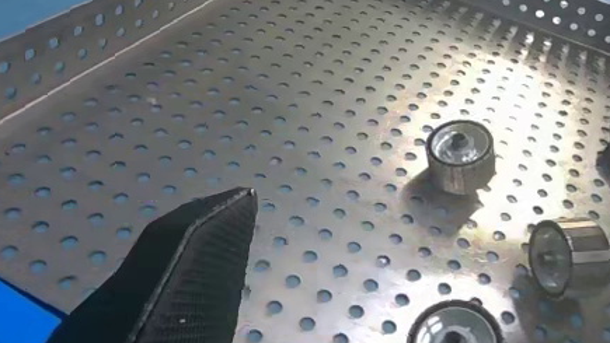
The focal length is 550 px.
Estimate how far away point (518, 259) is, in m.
0.262
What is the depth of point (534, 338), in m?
0.231
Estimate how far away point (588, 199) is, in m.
0.303
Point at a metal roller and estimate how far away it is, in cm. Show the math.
Pixel: (460, 144)
Opposite edges: (428, 157), (494, 157)
Size in pixels = 494 - 428 = 66 px
Actual size ≈ 3.2 cm
Distance = focal length × actual size / size in pixels = 550 × 3.2 / 66 = 26.7 cm
